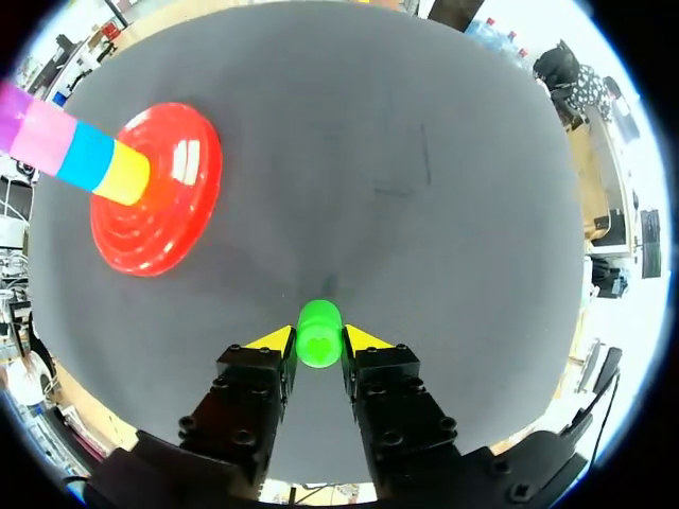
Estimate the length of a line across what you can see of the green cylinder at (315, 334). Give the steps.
Real size ≈ 2.3 cm
Edge pixels: (296, 334), (341, 334)
Apparent size = 341 − 296 = 45 px
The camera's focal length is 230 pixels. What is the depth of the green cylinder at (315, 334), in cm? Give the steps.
Distance from the camera = focal length × real size ÷ apparent size = 230 × 2.3 ÷ 45 = 11.8 cm
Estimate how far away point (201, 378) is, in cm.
16.2
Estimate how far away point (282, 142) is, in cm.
17.2
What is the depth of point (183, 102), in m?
0.171
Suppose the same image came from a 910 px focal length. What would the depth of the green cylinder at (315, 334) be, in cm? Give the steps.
Distance from the camera = focal length × real size ÷ apparent size = 910 × 2.3 ÷ 45 = 46.5 cm
